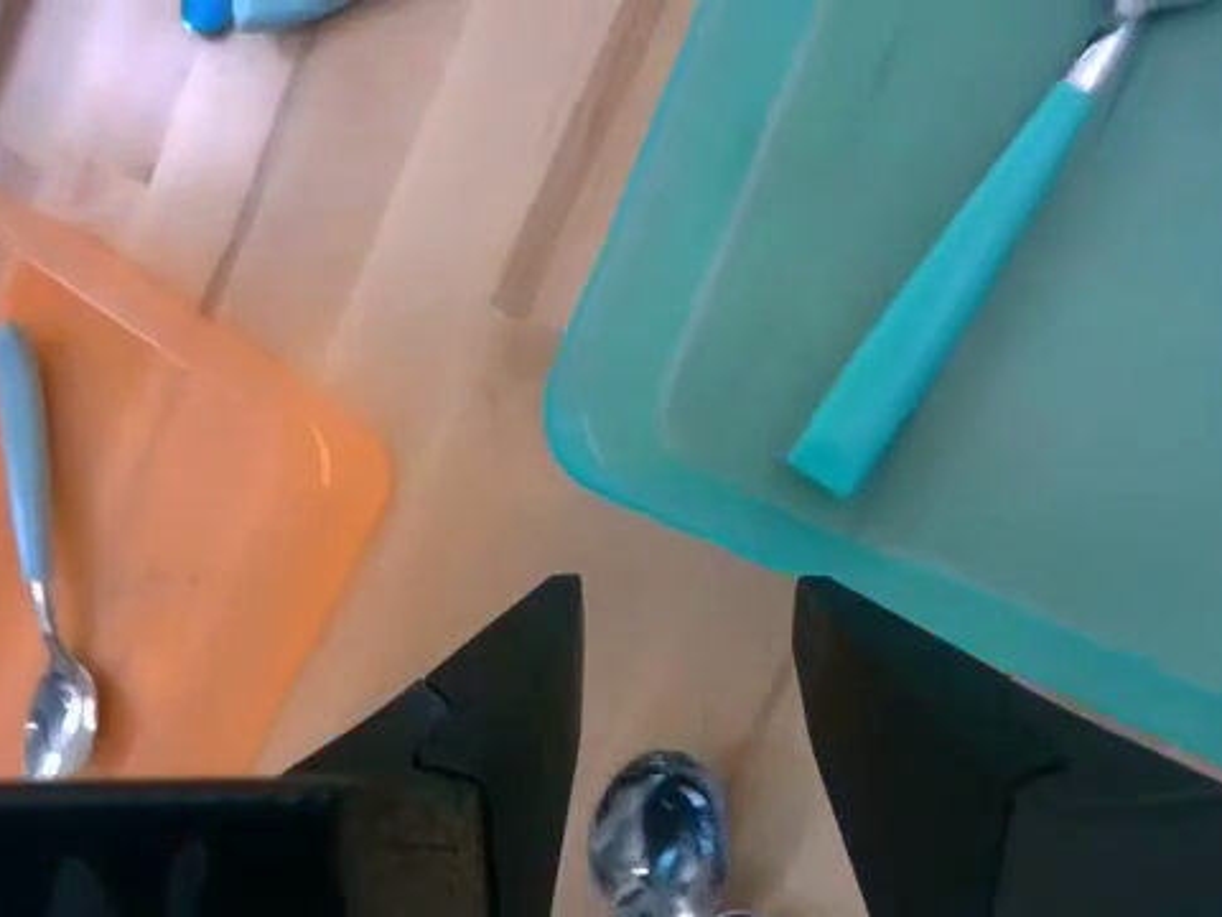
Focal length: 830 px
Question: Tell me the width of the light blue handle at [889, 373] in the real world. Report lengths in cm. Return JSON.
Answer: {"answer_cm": 1.6}

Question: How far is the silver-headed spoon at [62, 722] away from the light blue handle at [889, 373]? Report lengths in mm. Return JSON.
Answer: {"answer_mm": 279}

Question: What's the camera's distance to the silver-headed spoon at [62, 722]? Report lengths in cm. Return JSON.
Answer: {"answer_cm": 26.9}

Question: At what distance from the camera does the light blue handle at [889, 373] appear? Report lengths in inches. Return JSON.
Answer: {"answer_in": 7.9}

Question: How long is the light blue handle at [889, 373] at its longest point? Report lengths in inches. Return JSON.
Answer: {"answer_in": 4.3}

